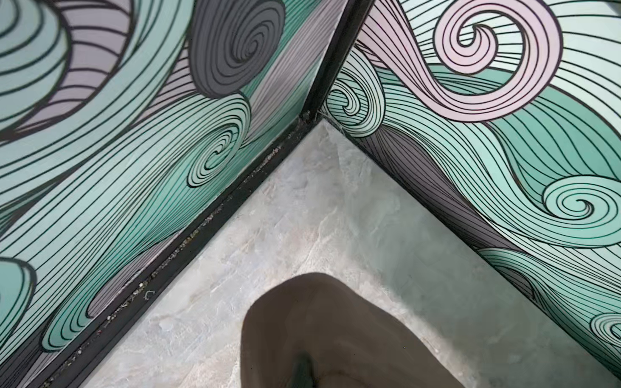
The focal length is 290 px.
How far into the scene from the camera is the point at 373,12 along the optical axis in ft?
1.42

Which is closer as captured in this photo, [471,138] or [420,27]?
[420,27]

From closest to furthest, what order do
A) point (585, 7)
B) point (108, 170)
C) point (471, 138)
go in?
point (108, 170)
point (585, 7)
point (471, 138)

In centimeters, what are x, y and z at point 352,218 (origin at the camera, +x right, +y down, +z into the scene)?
(7.5, 4.3, 51.3)

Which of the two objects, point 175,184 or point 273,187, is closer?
point 175,184

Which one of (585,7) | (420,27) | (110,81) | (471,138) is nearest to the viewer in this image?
(110,81)

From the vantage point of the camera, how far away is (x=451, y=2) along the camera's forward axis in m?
0.37

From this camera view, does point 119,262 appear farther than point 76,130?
Yes

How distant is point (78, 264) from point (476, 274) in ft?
2.05

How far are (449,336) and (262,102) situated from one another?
1.557ft

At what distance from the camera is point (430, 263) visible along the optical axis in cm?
53.2

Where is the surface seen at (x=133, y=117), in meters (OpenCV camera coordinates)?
(-0.129, -0.051, 0.210)

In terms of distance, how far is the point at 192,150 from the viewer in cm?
31.6

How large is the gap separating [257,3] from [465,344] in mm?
565

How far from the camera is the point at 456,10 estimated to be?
374 mm

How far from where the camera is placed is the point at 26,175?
0.548ft

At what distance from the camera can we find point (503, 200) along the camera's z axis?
0.51 metres

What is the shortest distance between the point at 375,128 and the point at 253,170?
250 millimetres

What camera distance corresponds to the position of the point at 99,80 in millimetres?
167

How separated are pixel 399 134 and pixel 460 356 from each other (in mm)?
382

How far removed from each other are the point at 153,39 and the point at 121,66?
25 millimetres

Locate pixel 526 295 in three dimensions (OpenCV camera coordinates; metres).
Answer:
(0.469, 0.207, 0.608)

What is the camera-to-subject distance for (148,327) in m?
0.35
